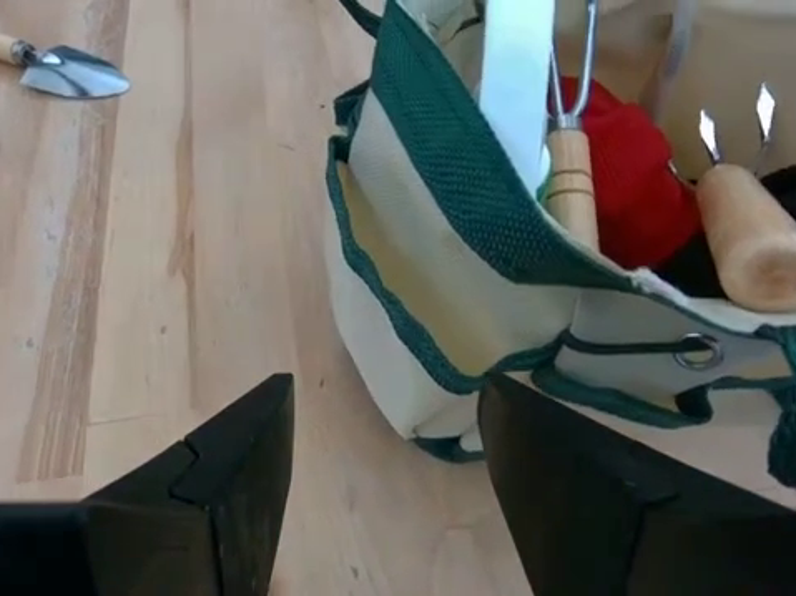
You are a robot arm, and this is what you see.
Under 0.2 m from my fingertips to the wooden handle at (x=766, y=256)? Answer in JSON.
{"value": true}

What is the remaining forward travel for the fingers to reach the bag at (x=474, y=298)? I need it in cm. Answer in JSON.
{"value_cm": 2.5}

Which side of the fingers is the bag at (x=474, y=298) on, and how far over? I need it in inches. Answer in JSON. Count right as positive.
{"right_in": 0.9}

